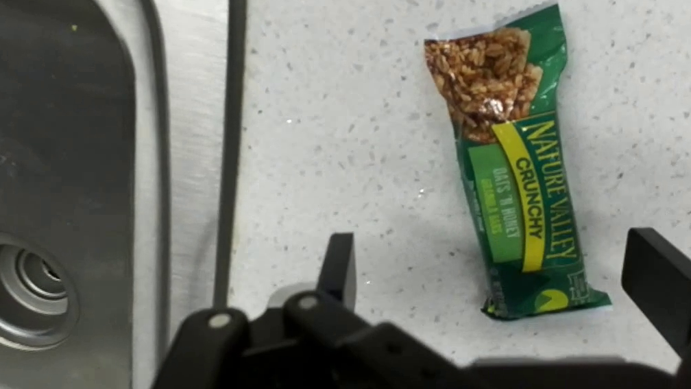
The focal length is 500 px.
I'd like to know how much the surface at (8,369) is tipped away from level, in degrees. 6 degrees.
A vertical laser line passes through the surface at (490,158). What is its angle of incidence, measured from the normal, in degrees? 10 degrees.
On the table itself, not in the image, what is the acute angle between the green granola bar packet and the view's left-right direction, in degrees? 72 degrees.
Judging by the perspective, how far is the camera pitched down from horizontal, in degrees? 67 degrees.
